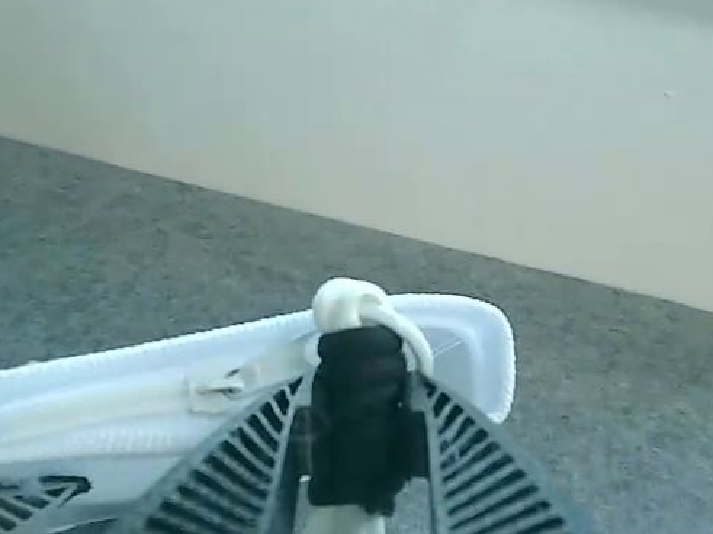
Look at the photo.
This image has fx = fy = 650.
How distant is the surface at column 517, row 478 from the surface at column 681, row 335?
A. 0.492 m
B. 2.045 m
C. 4.168 m
D. 1.003 m
A.
Can you tell how far the surface at column 681, row 335 is from the camera?
A. 0.523 m
B. 0.370 m
C. 0.739 m
D. 0.262 m
A.
Which one is less deep in the scene, the surface at column 154, row 35 or the surface at column 517, row 478?
A. the surface at column 517, row 478
B. the surface at column 154, row 35
A.
